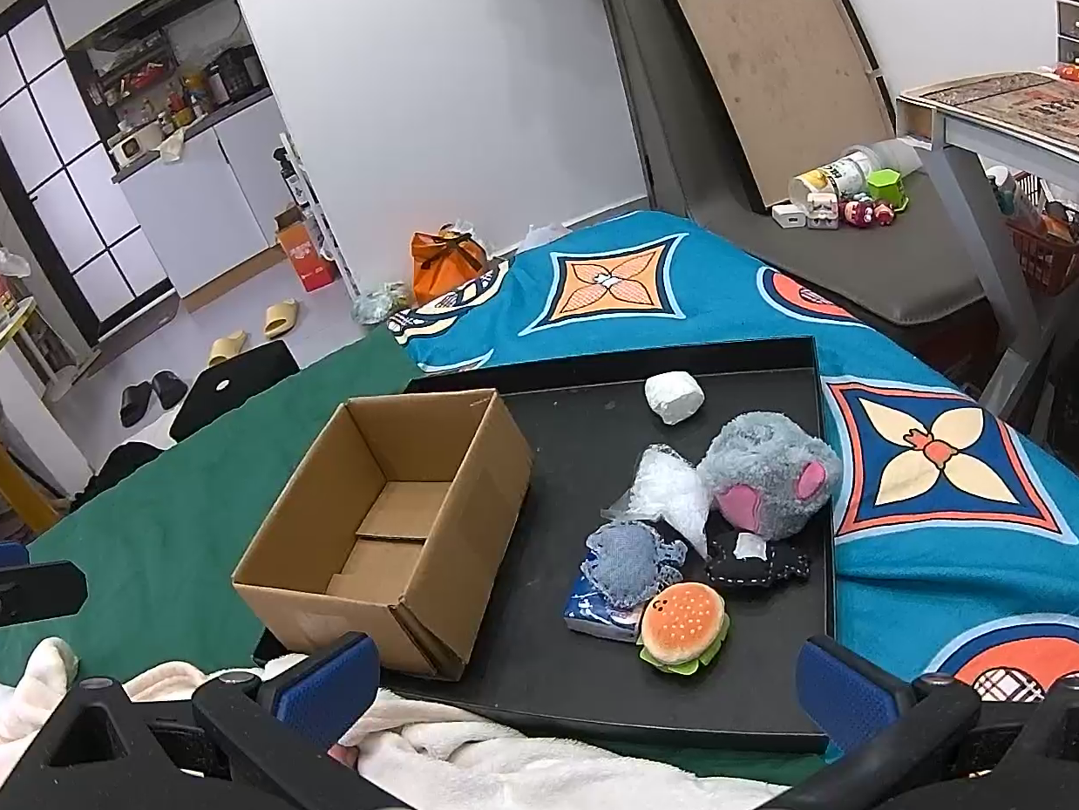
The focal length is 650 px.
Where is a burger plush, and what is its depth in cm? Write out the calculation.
Pixel: (683, 615)
Opposite edges: (661, 672), (705, 585)
Span in pixels = sqrt((705 - 661)^2 + (672 - 585)^2) = 97 px
Real span ≈ 6.0 cm
Depth = focal length * real span / span in pixels = 650 * 6.0 / 97 = 40.2 cm
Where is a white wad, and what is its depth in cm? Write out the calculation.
Pixel: (675, 397)
Opposite edges: (660, 374), (689, 418)
Span in pixels = sqrt((689 - 660)^2 + (418 - 374)^2) = 53 px
Real span ≈ 4.4 cm
Depth = focal length * real span / span in pixels = 650 * 4.4 / 53 = 54.0 cm
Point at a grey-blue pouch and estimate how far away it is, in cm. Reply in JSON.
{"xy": [629, 561], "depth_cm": 40.6}
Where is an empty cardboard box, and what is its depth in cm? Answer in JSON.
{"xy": [385, 534], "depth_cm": 51.7}
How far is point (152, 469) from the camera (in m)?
0.740
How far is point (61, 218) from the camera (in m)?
2.218
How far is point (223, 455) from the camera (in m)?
0.709
